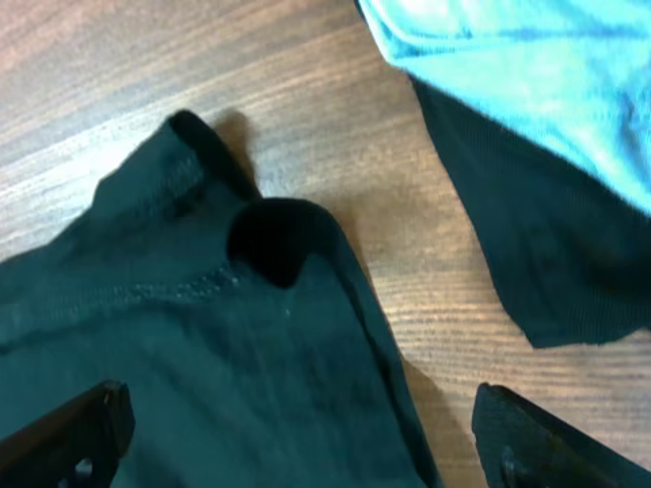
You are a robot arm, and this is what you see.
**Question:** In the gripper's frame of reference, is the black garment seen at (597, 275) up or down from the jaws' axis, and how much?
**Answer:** Up by 0.6 cm

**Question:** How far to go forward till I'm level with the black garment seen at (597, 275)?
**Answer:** 4.6 cm

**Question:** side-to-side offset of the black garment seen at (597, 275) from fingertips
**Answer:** Right by 9.0 cm

